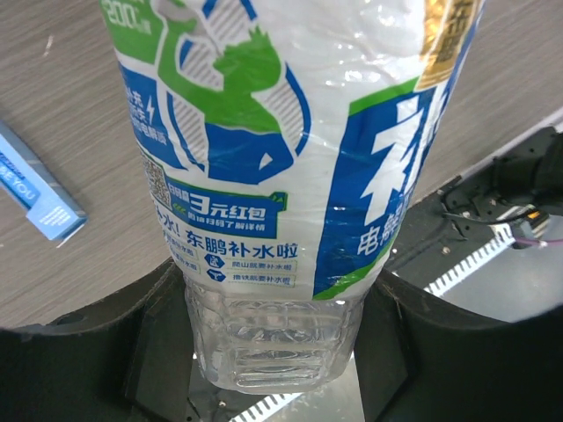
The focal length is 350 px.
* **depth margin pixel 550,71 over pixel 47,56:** 117 millimetres
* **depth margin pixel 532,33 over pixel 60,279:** 95 millimetres
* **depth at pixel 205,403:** 417 millimetres
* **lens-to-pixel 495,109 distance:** 472 millimetres
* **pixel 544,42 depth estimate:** 481 millimetres
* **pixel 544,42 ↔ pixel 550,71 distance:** 41 millimetres
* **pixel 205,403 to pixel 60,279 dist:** 224 millimetres
